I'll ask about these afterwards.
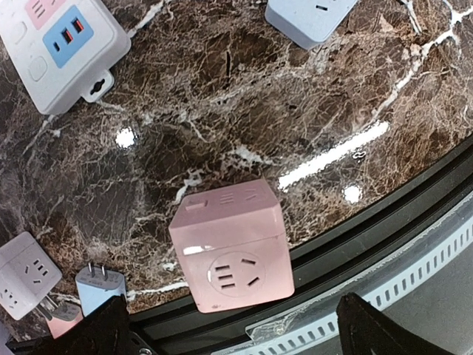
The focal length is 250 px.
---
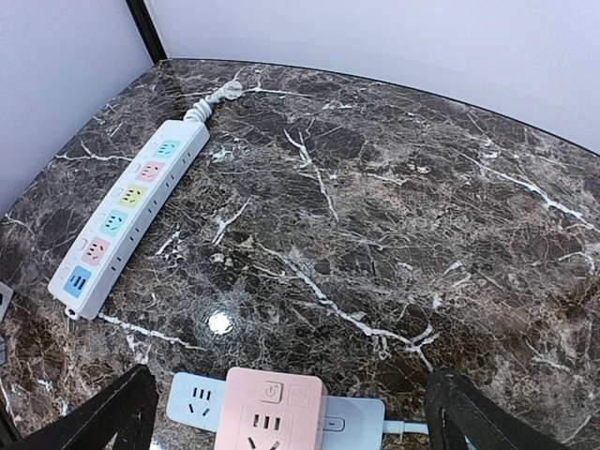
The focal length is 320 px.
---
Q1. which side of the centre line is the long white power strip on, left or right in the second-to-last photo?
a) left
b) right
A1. a

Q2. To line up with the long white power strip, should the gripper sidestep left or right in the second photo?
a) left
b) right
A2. a

